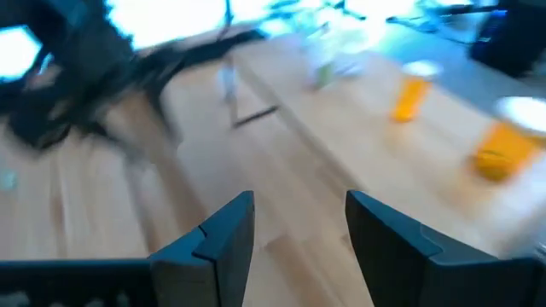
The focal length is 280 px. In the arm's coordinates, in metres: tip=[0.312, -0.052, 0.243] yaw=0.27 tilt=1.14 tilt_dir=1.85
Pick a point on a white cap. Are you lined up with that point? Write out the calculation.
White cap: pixel (522, 110)
Where the gripper would land if lowered straight down: below the image
Gap right in the image: about 0.183 m
Gap up in the image: about 0.115 m
Image right, in the arm's axes = (cos(yaw), sin(yaw)) = (cos(0.27), sin(0.27)) = (0.964, 0.267)
Image up, in the arm's axes = (-sin(yaw), cos(yaw)) = (-0.267, 0.964)
Move = gap right * image right + gap up * image up = 0.183 * (0.964, 0.267) + 0.115 * (-0.267, 0.964) = (0.146, 0.160) m
New position = tip + move = (0.312, -0.052) + (0.146, 0.160) = (0.458, 0.108) m
Length of the move = sqrt(0.146^2 + 0.160^2) = 0.217 m
Lined up (within 0.02 m)? 0.217 >= 0.02, so no
